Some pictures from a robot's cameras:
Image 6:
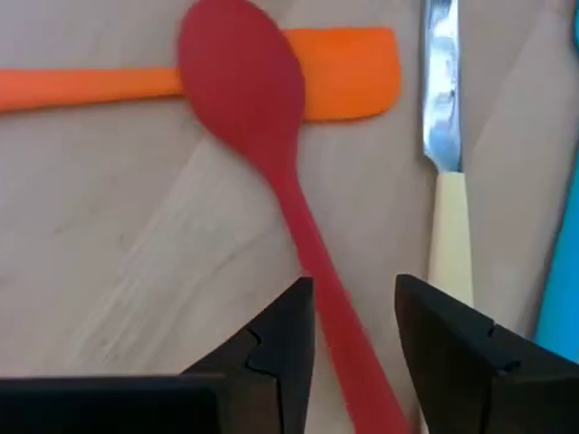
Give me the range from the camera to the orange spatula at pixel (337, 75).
6.1 inches.
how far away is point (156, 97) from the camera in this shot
6.0 inches.
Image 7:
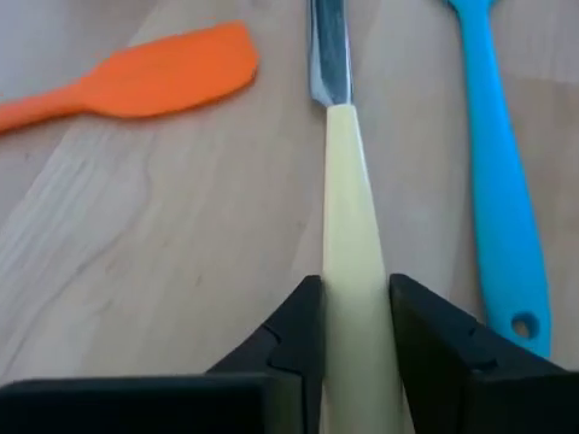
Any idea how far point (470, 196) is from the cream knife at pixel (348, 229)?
1.3 inches.
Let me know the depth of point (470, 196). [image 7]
3.9 inches.
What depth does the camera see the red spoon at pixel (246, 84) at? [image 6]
5.7 inches.
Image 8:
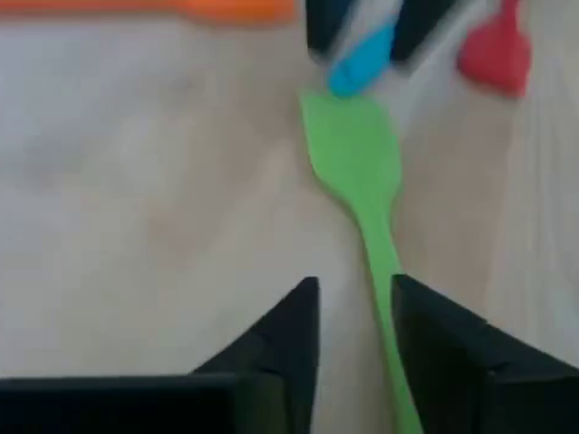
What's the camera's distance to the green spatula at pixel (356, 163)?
6.5 inches.
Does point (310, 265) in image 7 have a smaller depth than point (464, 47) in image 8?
Yes.
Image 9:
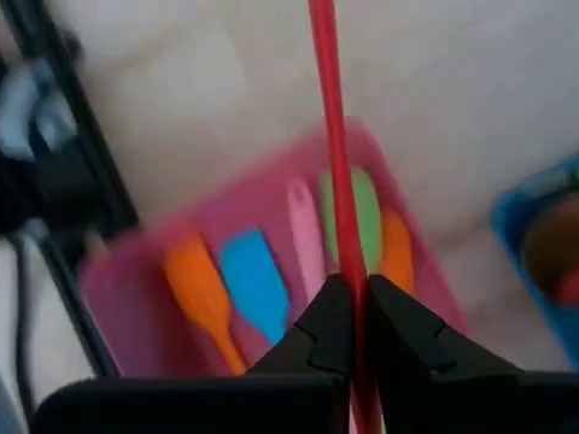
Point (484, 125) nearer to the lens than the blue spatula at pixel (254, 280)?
Yes.
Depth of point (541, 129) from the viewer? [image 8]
7.6 inches.
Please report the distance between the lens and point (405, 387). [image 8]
4.7 inches.
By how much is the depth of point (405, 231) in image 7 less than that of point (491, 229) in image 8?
2.3 inches.
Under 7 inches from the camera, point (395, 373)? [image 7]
Yes.
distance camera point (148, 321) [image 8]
5.0 inches.
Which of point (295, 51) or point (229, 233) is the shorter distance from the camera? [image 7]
Point (229, 233).
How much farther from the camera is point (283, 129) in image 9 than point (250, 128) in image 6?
4.7 inches.
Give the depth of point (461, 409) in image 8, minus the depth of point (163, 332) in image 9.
-8.4 inches.
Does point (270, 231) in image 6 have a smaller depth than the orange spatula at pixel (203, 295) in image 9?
Yes.
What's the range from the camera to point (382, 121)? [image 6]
6.1 inches.
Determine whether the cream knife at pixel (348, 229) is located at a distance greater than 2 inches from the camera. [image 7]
Yes.
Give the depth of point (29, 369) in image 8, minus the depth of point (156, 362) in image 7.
1.0 inches.
